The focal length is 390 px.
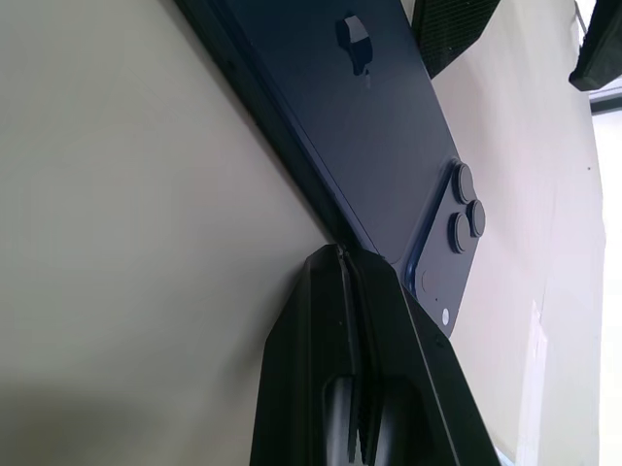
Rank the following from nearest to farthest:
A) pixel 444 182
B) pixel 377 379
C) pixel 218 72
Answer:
1. pixel 377 379
2. pixel 218 72
3. pixel 444 182

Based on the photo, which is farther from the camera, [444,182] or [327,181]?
[444,182]

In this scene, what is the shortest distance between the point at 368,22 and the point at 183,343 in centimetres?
9.9

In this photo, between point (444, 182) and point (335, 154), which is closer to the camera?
point (335, 154)

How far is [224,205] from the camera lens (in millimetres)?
80

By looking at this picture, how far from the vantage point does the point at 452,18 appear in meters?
0.14

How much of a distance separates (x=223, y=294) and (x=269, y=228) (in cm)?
1.9

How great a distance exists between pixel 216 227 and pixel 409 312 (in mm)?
41

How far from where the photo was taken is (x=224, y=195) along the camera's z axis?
0.261 feet

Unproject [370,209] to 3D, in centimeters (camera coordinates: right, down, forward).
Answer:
(1.7, -0.6, 10.2)

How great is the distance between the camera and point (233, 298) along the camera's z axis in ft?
0.26

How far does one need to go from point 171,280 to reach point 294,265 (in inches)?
1.25

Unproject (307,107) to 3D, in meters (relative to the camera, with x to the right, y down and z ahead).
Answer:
(0.000, -0.029, 0.087)

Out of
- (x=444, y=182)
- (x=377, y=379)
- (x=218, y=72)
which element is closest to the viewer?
(x=377, y=379)

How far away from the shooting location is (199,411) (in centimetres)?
7.4

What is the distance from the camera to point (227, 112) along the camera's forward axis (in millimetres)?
81

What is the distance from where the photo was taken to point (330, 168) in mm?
93

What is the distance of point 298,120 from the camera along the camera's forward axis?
0.09m

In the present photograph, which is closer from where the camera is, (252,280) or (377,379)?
(377,379)

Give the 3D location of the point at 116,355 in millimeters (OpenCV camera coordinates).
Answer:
(-33, 22, 66)

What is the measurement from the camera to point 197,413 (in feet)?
0.24

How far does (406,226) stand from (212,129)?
0.218 ft

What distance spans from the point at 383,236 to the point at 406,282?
0.02m
